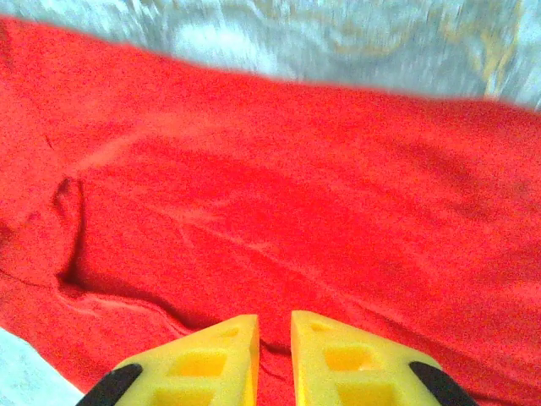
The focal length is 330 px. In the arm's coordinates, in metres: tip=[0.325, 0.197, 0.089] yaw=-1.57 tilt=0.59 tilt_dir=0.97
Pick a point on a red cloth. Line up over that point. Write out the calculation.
Red cloth: pixel (181, 198)
Where the gripper would land: (346, 262)
Error right in the picture: about -0.099 m
Error up in the picture: about 0.027 m
Picture right, in the arm's axes = (cos(yaw), sin(yaw)) = (cos(-1.57), sin(-1.57)) = (0.001, -1.000)
Picture up, in the arm's axes = (-sin(yaw), cos(yaw)) = (1.000, 0.001)
Move = error right * picture right + error up * picture up = -0.099 * (0.001, -1.000) + 0.027 * (1.000, 0.001) = (0.027, 0.099) m
Goal = tip + move = (0.325, 0.197) + (0.027, 0.099) = (0.352, 0.296) m
Length of the move = sqrt(0.027^2 + 0.099^2) = 0.103 m
Lined up already (within 0.02 m)? 0.103 >= 0.02, so no
